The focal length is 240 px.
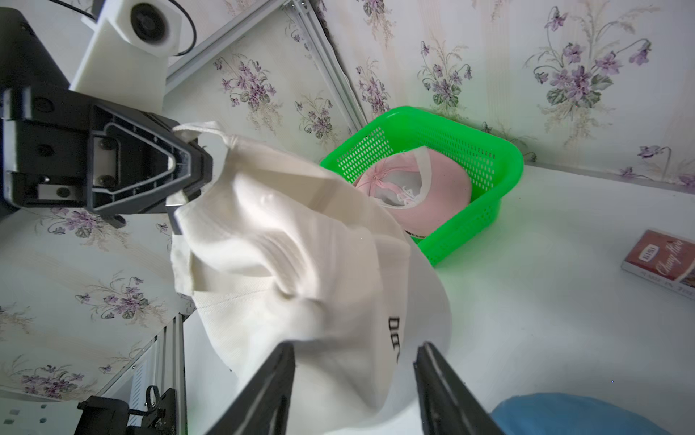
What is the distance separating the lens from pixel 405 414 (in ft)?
0.94

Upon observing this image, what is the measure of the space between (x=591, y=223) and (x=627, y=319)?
0.12 meters

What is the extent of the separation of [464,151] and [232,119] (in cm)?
54.1

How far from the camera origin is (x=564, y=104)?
1.166 ft

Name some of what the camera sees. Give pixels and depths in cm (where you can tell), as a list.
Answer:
- pink cap (443, 185): 43.8 cm
- white cap (300, 262): 9.6 cm
- basket (500, 181)

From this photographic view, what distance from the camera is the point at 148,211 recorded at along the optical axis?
0.551 feet

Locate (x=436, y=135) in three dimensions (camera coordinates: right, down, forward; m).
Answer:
(0.168, -0.146, 0.474)

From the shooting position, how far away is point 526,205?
14.80 inches

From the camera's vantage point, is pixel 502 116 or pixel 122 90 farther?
pixel 502 116

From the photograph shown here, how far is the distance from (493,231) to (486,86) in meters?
0.24

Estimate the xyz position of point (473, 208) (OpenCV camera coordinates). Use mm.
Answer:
(154, -9, 304)

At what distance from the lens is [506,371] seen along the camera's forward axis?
0.27 meters

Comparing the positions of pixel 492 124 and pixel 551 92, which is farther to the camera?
pixel 492 124

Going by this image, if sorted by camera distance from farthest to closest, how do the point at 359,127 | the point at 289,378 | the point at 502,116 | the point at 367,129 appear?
the point at 359,127 → the point at 367,129 → the point at 502,116 → the point at 289,378

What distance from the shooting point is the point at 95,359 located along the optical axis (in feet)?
1.97

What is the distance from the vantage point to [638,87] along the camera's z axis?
0.29m

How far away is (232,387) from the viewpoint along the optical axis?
43.3cm

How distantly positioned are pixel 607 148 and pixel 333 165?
0.48 meters
